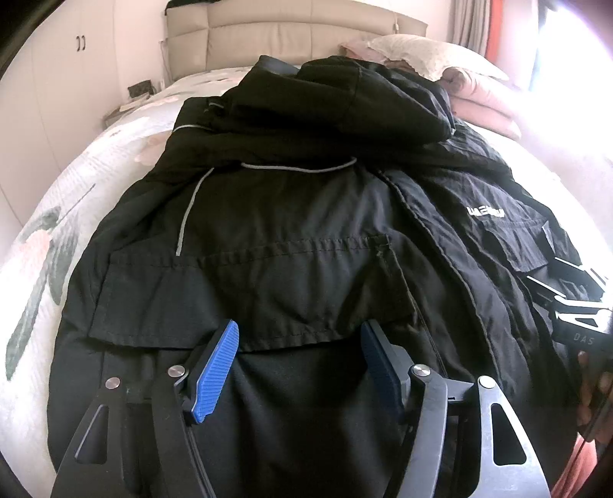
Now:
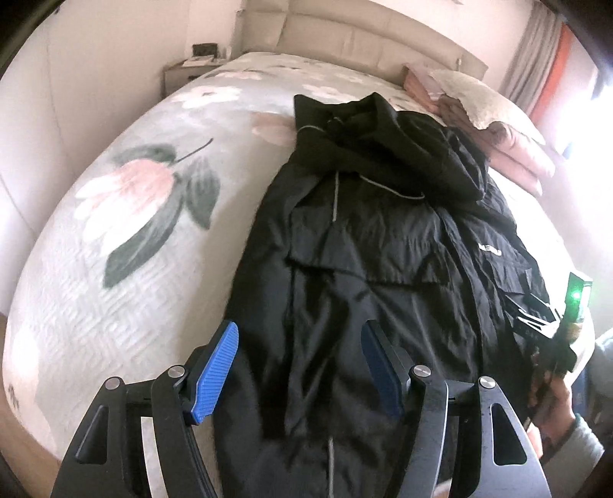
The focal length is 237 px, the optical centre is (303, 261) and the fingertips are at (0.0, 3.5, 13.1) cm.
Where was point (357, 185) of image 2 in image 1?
[225, 180]
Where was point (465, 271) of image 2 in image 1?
[452, 266]
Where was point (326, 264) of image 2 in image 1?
[149, 337]
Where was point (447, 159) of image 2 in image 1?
[359, 81]
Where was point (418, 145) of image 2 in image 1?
[308, 81]
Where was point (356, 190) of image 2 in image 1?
[222, 189]
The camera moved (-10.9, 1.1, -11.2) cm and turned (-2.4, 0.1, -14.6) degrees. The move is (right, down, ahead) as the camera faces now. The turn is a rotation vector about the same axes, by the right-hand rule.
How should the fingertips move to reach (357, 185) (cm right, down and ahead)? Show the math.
In image 1: (225, 180)
Lens distortion: small
Without the rotation = (225, 180) rotated by (2.4, -0.1, 14.6) degrees = (248, 151)
Parallax in x = 248 − 357 = -109 px
Pixels from centre = 248 − 303 = -55 px
Depth = (focal length × move right − pixels from centre × move ahead) / parallax = (237 × (-10.9) − (-55) × (-11.2)) / (-109) = (-2583.3 − 616) / (-109) = -3199.3 / (-109) = 29.4 cm
Right of the camera ≈ 7.2 cm
Down from the camera ≈ -10.0 cm
From the fingertips = (right, down, depth) − fingertips = (7.2, -10.0, 29.4) − (0.0, 3.5, 13.1) = (7.2, -13.5, 16.3) cm
If I closed now, would that point be between the fingertips? no
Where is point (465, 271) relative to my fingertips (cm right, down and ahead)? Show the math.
In image 1: (452, 266)
Lens distortion: too large to triangulate
Depth by eye ≈ 24.1 cm
Right of the camera ≈ 20.0 cm
Down from the camera ≈ 1.2 cm
From the fingertips = (right, down, depth) − fingertips = (20.0, 1.2, 24.1) − (0.0, 3.5, 13.1) = (20.0, -2.3, 11.0) cm
If I closed now, would that point be between the fingertips? no
